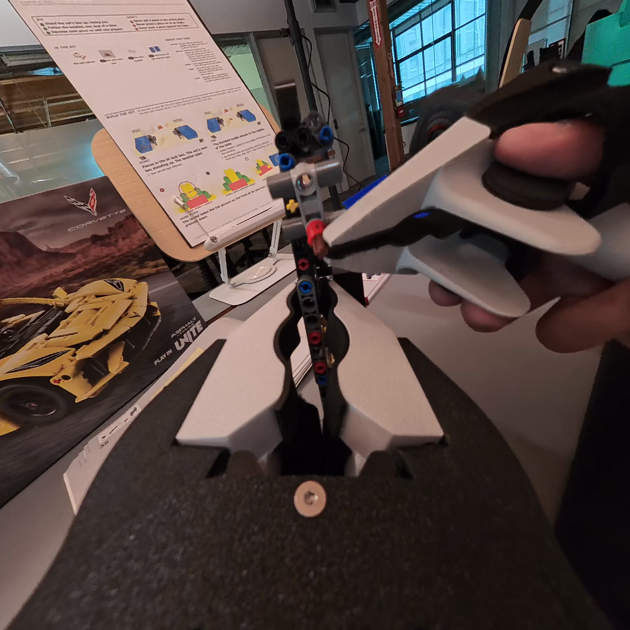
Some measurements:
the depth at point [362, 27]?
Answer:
473.4 cm.
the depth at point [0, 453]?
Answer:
27.9 cm.
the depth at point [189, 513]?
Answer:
4.8 cm.
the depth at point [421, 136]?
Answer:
18.4 cm.
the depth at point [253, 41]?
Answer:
363.6 cm.
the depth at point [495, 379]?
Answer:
22.8 cm.
